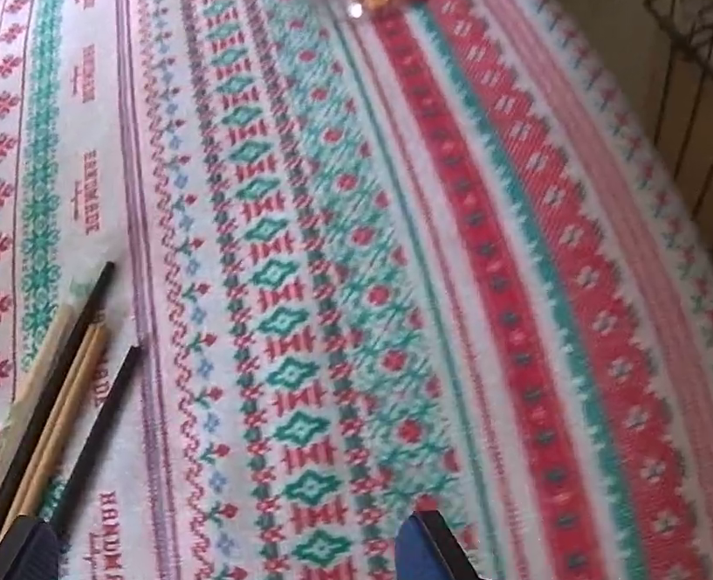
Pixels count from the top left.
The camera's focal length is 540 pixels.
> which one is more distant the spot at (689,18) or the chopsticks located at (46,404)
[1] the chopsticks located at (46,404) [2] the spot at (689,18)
2
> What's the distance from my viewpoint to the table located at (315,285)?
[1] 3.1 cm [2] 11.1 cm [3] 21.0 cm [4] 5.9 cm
3
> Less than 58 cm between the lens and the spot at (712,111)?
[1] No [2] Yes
2
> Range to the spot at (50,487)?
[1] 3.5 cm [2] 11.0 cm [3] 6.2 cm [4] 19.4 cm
4
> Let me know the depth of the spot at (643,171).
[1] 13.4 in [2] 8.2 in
2
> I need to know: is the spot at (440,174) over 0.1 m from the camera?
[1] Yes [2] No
1
